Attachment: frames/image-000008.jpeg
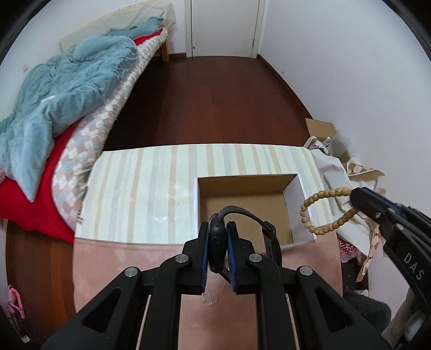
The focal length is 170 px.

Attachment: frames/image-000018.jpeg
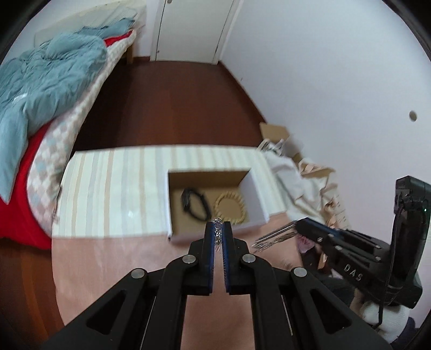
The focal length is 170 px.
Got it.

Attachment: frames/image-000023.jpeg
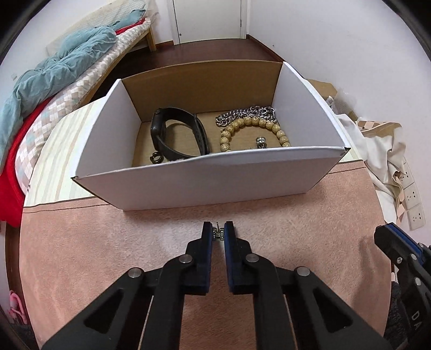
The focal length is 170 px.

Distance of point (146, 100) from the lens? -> approximately 6.3 in
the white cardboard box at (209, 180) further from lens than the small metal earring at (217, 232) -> nope
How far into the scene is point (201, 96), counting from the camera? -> approximately 6.6 in
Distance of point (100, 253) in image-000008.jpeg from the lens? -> approximately 9.7 in
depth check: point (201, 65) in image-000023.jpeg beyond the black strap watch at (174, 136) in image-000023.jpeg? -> nope
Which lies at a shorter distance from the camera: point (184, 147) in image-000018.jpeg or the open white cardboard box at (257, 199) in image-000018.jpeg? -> the open white cardboard box at (257, 199) in image-000018.jpeg
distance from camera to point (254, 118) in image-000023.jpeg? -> approximately 6.8 in
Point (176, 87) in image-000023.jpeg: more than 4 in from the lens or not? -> yep
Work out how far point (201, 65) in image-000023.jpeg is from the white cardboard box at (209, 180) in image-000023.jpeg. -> approximately 4.7 in
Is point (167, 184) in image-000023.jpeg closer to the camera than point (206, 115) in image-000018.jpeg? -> yep
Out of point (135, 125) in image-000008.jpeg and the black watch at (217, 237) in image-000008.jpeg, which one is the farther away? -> point (135, 125) in image-000008.jpeg
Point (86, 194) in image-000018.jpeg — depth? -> approximately 11.2 in
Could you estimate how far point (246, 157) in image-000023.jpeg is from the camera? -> approximately 3.2 in
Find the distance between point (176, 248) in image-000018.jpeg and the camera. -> approximately 11.7 in
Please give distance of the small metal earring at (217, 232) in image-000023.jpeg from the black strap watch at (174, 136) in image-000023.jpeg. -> approximately 4.5 in
